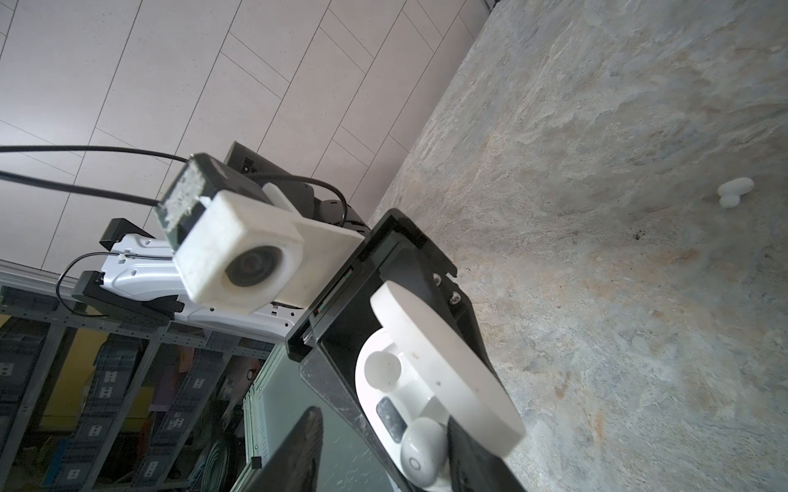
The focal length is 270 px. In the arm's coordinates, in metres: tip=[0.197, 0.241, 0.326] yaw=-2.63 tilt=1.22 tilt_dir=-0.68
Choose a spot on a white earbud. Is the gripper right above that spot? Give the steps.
White earbud: pixel (425, 439)
Spot straight below the gripper: (402, 426)
Error right in the picture ≈ 0.010 m
Error up in the picture ≈ -0.005 m
Picture right, in the arm's axes = (cos(yaw), sin(yaw)) = (cos(-2.63), sin(-2.63)) = (-0.872, -0.490)
Picture up, in the arm's axes = (-sin(yaw), cos(yaw)) = (0.490, -0.872)
Move = error right × picture right + error up × picture up = 0.010 × (-0.872, -0.490) + (-0.005) × (0.490, -0.872) = (-0.011, -0.001) m
Target = tip + move = (0.197, 0.241) + (-0.011, -0.001) = (0.186, 0.240) m
Distance to move = √((-0.011)² + (-0.001)²) = 0.011 m
Lined up (within 0.02 m)? 0.011 < 0.02, so yes
